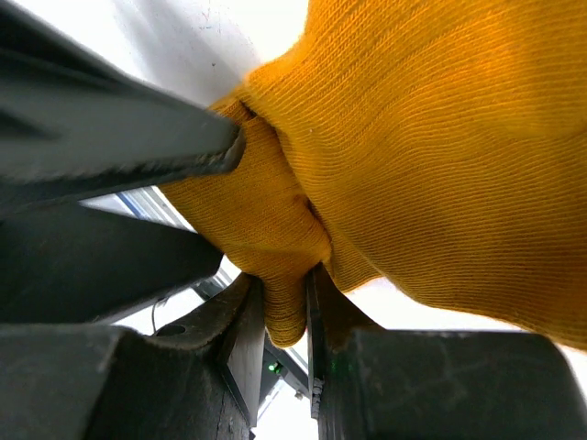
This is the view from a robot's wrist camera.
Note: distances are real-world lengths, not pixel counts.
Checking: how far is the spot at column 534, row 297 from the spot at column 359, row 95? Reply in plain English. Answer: Roughly 2.3 inches.
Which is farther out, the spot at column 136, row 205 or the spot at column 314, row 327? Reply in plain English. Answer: It would be the spot at column 136, row 205.
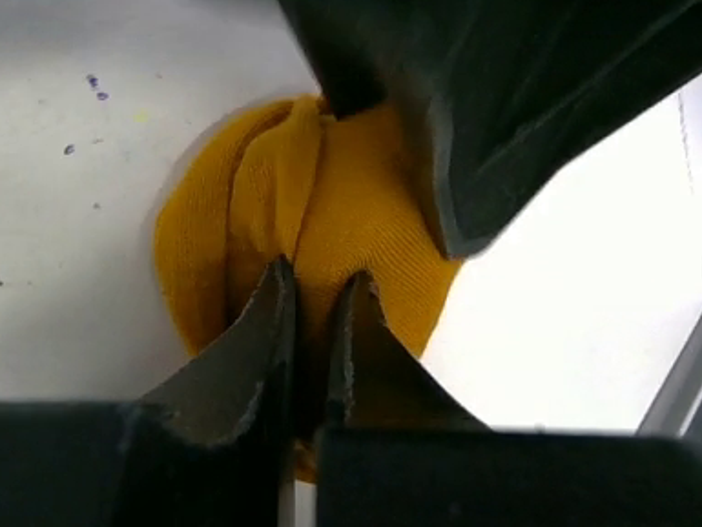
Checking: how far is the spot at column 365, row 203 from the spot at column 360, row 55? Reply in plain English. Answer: Roughly 1.2 inches.
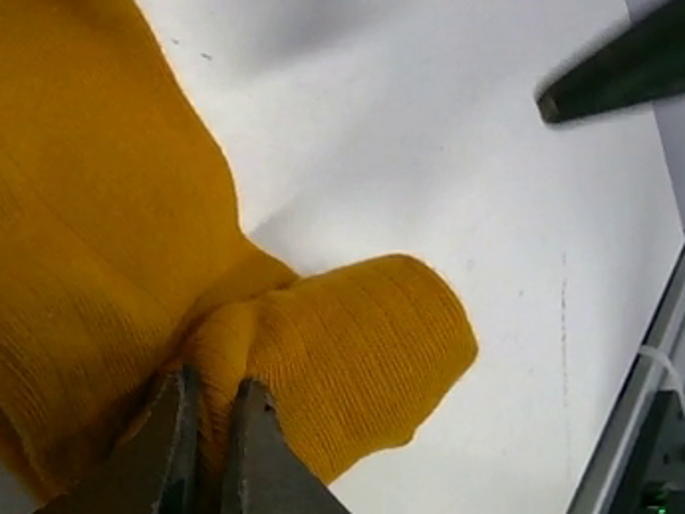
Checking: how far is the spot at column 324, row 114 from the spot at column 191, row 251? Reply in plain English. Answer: Roughly 3.5 inches.
